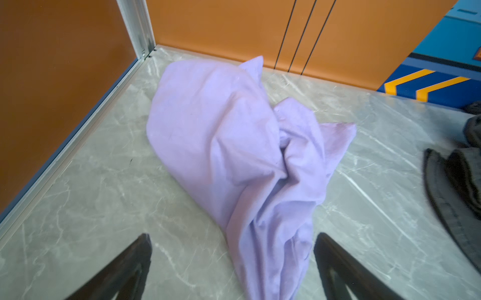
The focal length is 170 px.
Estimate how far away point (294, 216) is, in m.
0.197
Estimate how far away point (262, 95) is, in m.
0.258
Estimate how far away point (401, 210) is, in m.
0.250
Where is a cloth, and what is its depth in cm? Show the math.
Location: (252, 158)
Endpoints: (148, 139), (322, 201)
Apparent size = √((322 - 148)² + (201 - 139)²) = 185 px
Actual size ≈ 24.8 cm
Distance from the camera = focal length · actual size / apparent size = 170 · 24.8 / 185 = 22.8 cm
